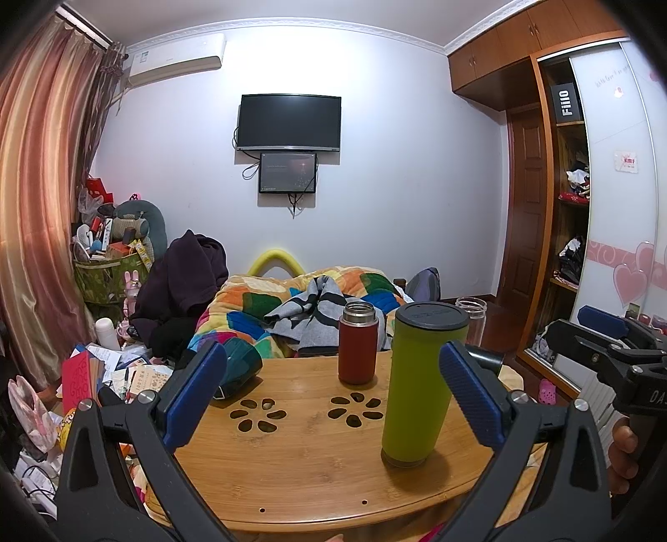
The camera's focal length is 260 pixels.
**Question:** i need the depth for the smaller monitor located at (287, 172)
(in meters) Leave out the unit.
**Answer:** 1.698

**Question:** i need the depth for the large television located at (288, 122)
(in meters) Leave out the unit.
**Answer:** 1.601

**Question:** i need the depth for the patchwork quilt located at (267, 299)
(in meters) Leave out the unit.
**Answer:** 0.951

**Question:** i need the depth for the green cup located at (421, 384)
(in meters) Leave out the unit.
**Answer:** 0.187

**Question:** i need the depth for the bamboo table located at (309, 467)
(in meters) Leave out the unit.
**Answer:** 0.221

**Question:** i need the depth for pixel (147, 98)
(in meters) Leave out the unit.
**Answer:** 1.326

